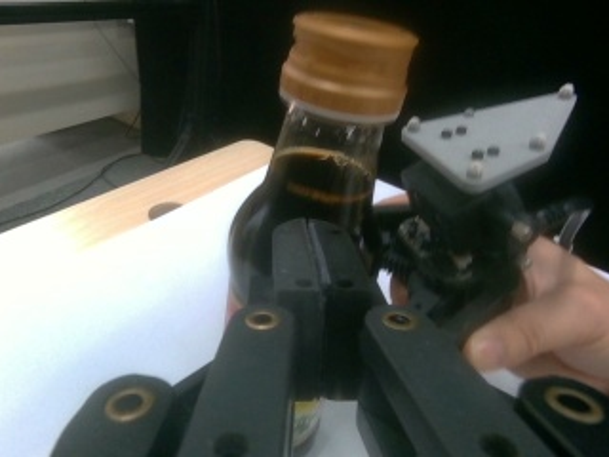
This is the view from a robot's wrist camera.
- Is the point at (204, 256) further back in the scene than the point at (37, 31)?
- No
- does the point at (307, 248) exceed 5cm in distance from the camera
- Yes
- Can you tell me which is farther away, the point at (29, 341) or the point at (73, 183)?
- The point at (73, 183)
- If you measured from the camera, would the point at (157, 284) or the point at (145, 58) be closer?
- The point at (157, 284)
- Tell me the distance between the point at (157, 284) and the point at (307, 248).
- Approximately 28.4cm
